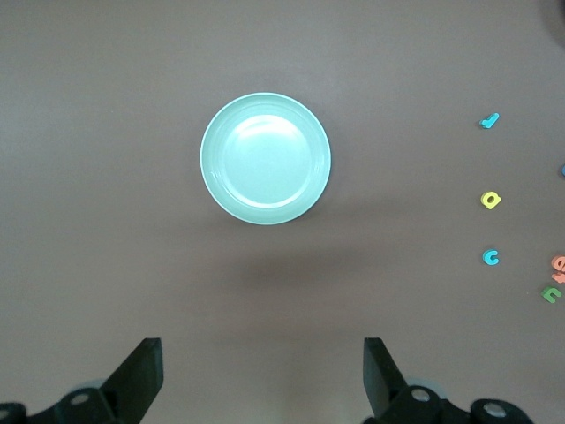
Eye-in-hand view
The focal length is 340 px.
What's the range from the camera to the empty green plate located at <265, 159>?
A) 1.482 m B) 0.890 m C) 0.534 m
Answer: C) 0.534 m
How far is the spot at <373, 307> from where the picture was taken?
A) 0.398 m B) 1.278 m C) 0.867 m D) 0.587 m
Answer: D) 0.587 m
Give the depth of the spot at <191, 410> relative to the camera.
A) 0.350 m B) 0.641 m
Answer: B) 0.641 m
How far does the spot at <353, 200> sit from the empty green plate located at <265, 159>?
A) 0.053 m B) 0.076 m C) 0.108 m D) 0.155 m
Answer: D) 0.155 m
